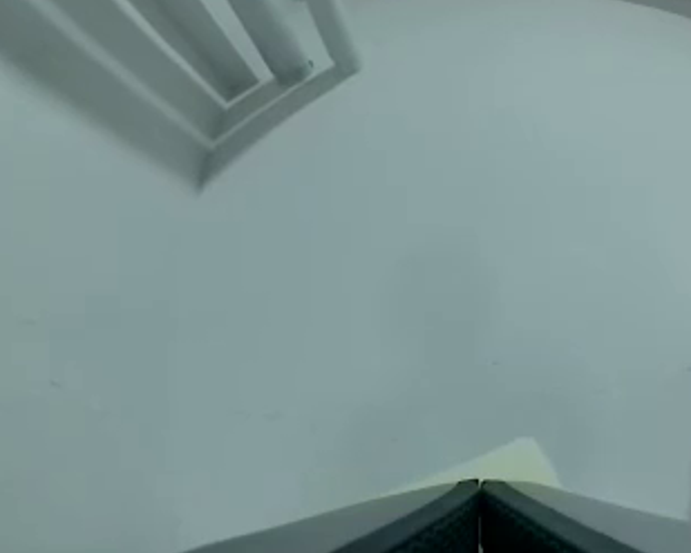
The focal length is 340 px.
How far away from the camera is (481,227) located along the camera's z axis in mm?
843

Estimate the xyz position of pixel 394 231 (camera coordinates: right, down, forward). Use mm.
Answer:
(129, -123, 926)

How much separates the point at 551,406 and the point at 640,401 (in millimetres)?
250

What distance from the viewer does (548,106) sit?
863 mm

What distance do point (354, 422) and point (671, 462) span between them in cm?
86.8

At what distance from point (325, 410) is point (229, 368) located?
0.325 m

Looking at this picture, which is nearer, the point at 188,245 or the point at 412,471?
the point at 412,471

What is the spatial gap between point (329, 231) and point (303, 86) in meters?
0.591

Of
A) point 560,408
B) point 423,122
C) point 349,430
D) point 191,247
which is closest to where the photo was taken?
point 560,408

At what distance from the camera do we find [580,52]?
87.6 cm

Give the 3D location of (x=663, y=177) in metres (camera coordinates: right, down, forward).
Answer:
(0.879, -0.339, 0.684)

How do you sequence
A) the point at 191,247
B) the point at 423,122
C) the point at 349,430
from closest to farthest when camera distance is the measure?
1. the point at 349,430
2. the point at 423,122
3. the point at 191,247

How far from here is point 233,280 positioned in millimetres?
1072

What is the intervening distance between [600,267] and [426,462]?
690mm

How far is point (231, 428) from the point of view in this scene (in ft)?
3.149

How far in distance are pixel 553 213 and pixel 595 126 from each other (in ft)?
1.139

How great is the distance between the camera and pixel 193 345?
1071mm

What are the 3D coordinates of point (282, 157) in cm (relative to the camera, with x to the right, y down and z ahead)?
(-21.0, -37.7, 112.8)

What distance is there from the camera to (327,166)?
1.058m

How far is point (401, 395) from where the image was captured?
0.812 meters

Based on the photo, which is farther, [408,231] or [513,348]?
[408,231]

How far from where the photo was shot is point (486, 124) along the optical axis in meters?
0.915

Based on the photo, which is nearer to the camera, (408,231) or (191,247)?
(408,231)
